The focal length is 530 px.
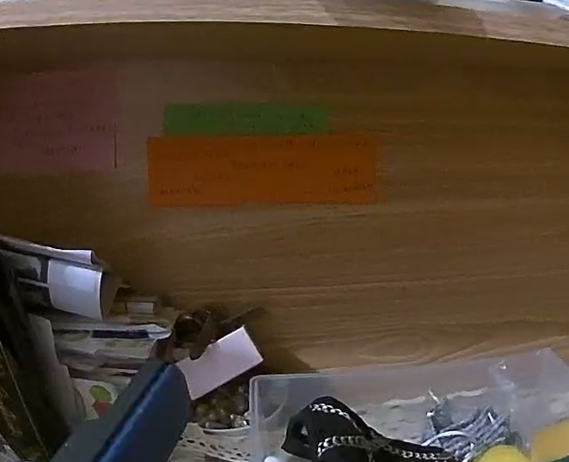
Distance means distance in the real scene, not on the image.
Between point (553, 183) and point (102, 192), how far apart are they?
0.440 metres

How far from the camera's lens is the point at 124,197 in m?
0.461

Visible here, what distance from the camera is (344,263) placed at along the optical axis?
0.492 m

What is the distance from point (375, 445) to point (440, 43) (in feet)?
0.796

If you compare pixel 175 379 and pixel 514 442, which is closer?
pixel 175 379

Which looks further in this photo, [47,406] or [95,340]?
[95,340]

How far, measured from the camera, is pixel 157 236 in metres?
0.472

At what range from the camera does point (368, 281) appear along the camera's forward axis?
49.9cm

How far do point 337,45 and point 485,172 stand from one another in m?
0.228

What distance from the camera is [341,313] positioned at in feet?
1.655

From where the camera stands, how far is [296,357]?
511 mm

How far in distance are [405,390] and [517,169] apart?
0.807 feet

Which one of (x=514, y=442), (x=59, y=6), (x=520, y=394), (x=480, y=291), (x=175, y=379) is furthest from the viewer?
(x=480, y=291)

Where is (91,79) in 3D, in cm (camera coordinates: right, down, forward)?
(-17.6, -12.9, 43.2)

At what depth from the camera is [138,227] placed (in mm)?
469

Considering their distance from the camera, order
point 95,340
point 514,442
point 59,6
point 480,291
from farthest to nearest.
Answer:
1. point 480,291
2. point 95,340
3. point 514,442
4. point 59,6

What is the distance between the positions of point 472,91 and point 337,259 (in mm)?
204

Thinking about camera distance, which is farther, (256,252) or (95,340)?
(256,252)

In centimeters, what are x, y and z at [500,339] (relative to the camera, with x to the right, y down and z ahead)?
(23.0, 12.1, 52.8)

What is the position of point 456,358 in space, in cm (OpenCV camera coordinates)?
(18.0, 13.8, 52.9)

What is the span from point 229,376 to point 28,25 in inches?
12.07

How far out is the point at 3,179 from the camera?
1.460ft

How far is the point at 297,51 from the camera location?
14.62 inches
